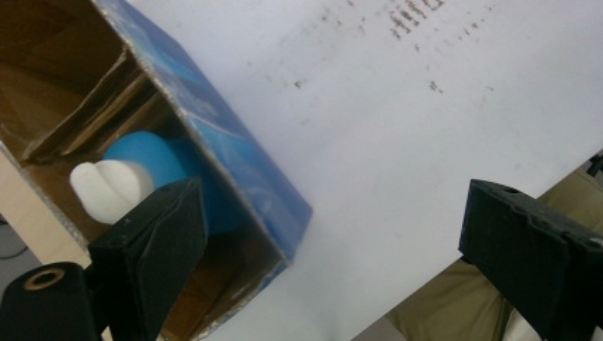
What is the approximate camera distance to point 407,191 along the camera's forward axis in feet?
1.094

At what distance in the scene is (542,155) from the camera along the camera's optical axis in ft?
1.061

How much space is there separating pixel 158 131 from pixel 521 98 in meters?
0.367

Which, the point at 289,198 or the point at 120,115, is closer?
the point at 120,115

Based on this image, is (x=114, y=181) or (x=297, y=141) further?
(x=297, y=141)

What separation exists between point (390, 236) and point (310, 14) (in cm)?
25.6

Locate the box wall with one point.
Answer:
(235,152)

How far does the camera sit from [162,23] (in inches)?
13.56

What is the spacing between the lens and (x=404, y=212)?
13.17 inches

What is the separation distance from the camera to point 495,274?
81 mm

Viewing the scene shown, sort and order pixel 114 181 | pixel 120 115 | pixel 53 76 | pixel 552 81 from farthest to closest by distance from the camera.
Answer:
1. pixel 552 81
2. pixel 53 76
3. pixel 120 115
4. pixel 114 181

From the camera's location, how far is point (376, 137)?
0.333 meters

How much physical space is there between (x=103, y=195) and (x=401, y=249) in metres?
0.288

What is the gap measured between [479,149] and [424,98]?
80 millimetres

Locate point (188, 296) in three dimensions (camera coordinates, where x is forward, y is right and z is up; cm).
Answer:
(22.8, -8.4, -9.3)

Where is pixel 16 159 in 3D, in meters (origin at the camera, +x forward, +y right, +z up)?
(0.189, -0.176, 0.007)

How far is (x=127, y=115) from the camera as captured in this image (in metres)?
0.234

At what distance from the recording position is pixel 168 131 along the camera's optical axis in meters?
0.297
